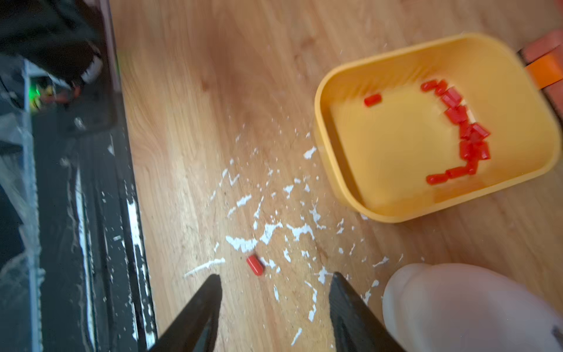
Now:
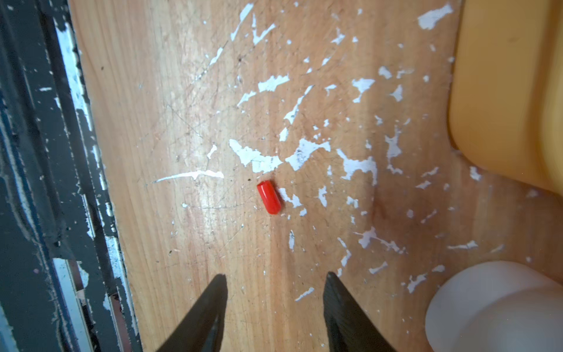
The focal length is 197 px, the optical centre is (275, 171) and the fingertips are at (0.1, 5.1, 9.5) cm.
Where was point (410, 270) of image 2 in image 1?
[358, 290]
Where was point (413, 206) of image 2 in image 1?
[340, 245]
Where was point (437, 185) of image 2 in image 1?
[348, 228]
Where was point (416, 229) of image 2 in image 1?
[349, 259]
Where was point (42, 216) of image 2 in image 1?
[100, 331]
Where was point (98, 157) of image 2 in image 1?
[145, 271]
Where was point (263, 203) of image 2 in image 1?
[252, 271]
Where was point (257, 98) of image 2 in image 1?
[237, 209]
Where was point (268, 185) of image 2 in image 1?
[253, 258]
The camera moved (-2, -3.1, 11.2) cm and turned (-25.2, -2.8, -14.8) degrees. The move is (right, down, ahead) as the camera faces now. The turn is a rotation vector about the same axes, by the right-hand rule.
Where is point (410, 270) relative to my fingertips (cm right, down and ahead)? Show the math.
In image 1: (358, 290)
Lens distortion: small
Without the rotation = (358, 290) rotated by (25.2, 2.8, 14.8) degrees = (337, 208)
Parallax in x = 337 - 410 = -73 px
Pixels from centre = 337 - 275 = 62 px
Depth = (focal length * move right - pixels from centre * move ahead) / parallax = (197 * (-2) - 62 * 11.2) / (-73) = (-394 - 694.4) / (-73) = -1088.4 / (-73) = 14.9 cm
Right of the camera ~ 10.3 cm
Down from the camera ~ 7.0 cm
From the fingertips = (right, down, depth) - fingertips = (10.3, 7.0, 14.9) - (0.1, 5.1, 9.5) = (10.2, 1.9, 5.4) cm
Is that point where the fingertips would close? no
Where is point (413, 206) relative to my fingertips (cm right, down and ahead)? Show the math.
In image 1: (340, 245)
Lens distortion: small
Without the rotation = (340, 245) rotated by (25.2, 2.8, 14.8) degrees = (336, 171)
Parallax in x = 336 - 413 = -77 px
Pixels from centre = 336 - 275 = 61 px
Depth = (focal length * move right - pixels from centre * move ahead) / parallax = (197 * (-2) - 61 * 11.2) / (-77) = (-394 - 683.2) / (-77) = -1077.2 / (-77) = 14.0 cm
Right of the camera ~ 9.8 cm
Down from the camera ~ 2.3 cm
From the fingertips = (right, down, depth) - fingertips = (9.8, 2.3, 14.0) - (0.1, 5.1, 9.5) = (9.7, -2.8, 4.5) cm
Is that point where the fingertips would close? no
